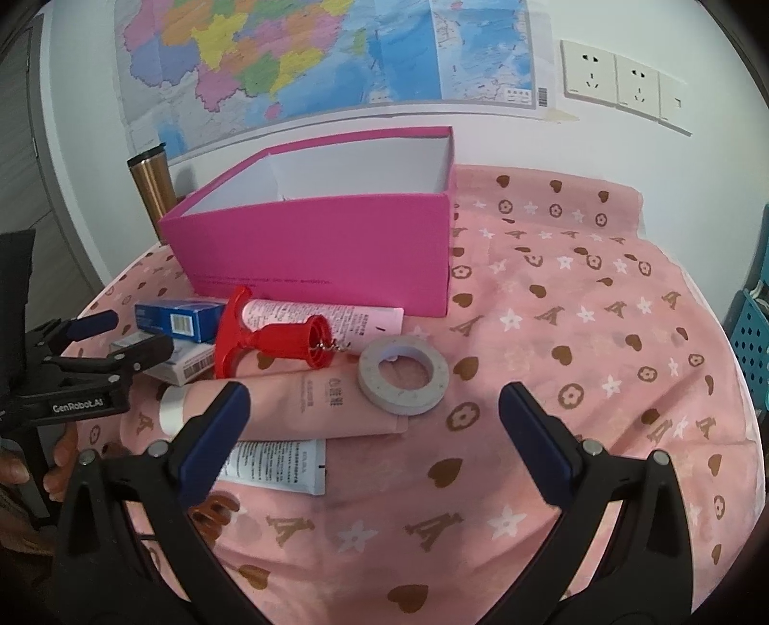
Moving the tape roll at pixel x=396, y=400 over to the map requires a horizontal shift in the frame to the left.
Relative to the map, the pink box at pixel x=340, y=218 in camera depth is closer.
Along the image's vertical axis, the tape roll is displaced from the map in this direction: down.
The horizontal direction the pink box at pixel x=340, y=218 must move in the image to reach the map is left.
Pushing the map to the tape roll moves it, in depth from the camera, closer
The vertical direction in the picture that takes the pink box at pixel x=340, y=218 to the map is up.
